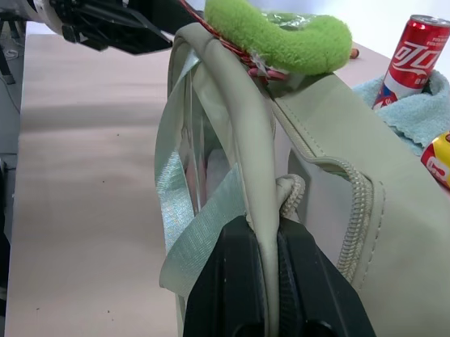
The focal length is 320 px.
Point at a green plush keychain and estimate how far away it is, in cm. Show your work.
Location: (310, 46)
Endpoints: (210, 25), (350, 51)
Size in the image = √((350 − 210)² + (51 − 25)²) = 142 px
Actual size ≈ 6.4 cm
Distance from the camera = focal length × actual size ÷ size in the image = 320 × 6.4 ÷ 142 = 14.4 cm
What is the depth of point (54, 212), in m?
0.285
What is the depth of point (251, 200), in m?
0.086
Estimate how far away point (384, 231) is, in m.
0.087
